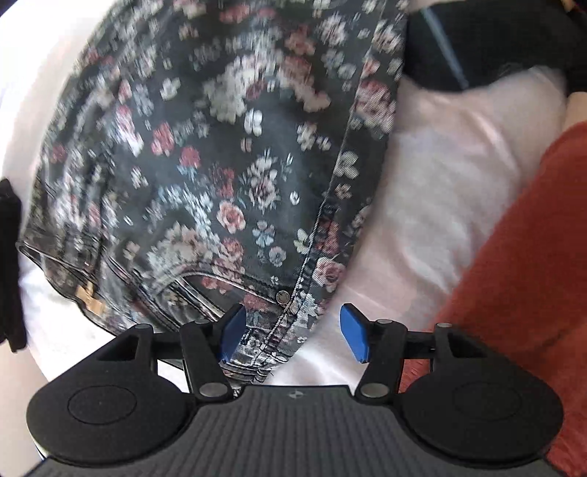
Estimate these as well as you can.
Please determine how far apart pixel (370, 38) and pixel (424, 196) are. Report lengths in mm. roughly 120 mm
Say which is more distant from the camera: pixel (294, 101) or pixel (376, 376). pixel (294, 101)
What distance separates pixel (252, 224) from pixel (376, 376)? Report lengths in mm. roughly 133 mm
